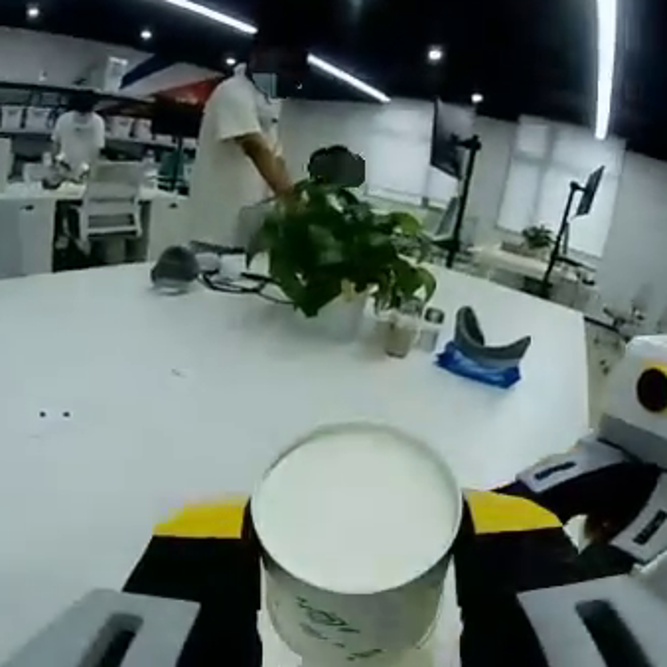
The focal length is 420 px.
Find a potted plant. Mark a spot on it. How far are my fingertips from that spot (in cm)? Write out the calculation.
Where the fingertips would meet: at (342, 461), depth ≈ 12.4 cm
Potted plant: at (334, 251), depth ≈ 75.2 cm
Ahead = object depth - fingertip depth = 75.2 - 12.4 = 62.8 cm
Right of the fingertips ≈ -2.7 cm
Down from the fingertips ≈ -14.0 cm
Distance = √(ahead² + right² + down²) = √(62.8² + (-2.7)² + (-14.0)²) = 64.4 cm
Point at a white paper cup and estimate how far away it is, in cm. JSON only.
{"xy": [356, 508], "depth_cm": 9.1}
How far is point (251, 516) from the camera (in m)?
0.094
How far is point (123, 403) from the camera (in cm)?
49.2
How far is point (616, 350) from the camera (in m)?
3.959
